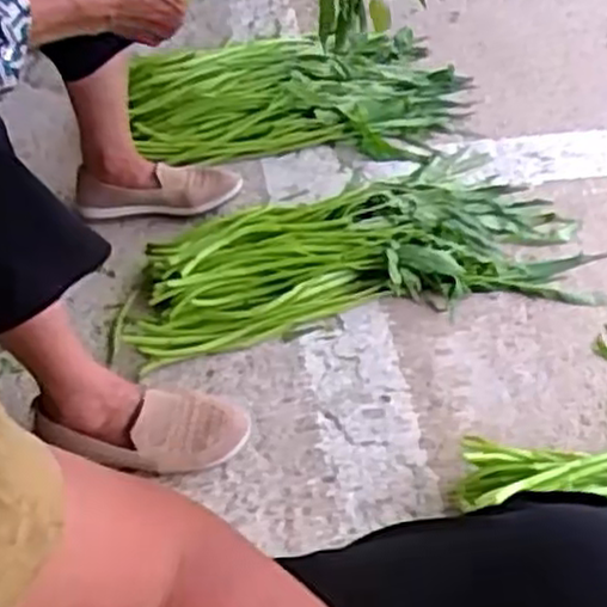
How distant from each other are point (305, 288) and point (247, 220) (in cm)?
15.1

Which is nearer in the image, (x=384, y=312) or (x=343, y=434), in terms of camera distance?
(x=343, y=434)

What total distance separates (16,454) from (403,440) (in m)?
0.702

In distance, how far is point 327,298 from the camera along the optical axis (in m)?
1.110

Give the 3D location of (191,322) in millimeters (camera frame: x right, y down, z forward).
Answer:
(-136, 22, 1098)

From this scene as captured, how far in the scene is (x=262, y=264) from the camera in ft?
3.723

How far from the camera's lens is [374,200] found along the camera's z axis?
1.190 meters

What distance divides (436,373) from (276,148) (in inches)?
20.40

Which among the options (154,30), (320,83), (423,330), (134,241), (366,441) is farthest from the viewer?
(320,83)

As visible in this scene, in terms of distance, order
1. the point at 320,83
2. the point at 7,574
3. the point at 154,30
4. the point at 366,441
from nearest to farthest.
the point at 7,574, the point at 154,30, the point at 366,441, the point at 320,83

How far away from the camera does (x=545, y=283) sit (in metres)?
1.100

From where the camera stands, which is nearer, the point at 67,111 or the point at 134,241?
the point at 134,241

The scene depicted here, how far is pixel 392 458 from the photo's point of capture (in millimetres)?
950

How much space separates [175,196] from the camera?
4.066ft

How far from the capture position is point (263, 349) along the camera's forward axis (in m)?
1.066

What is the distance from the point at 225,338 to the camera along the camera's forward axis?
108.6cm

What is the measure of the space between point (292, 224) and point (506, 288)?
298 mm

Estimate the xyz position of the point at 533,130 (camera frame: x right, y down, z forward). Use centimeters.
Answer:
(37.5, -28.3, 138.1)

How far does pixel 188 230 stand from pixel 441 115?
46.9cm

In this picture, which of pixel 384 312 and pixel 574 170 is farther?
pixel 574 170

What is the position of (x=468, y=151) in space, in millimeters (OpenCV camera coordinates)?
(256, -237, 1325)

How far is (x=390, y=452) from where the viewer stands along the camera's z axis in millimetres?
955

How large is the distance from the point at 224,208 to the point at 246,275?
6.02 inches
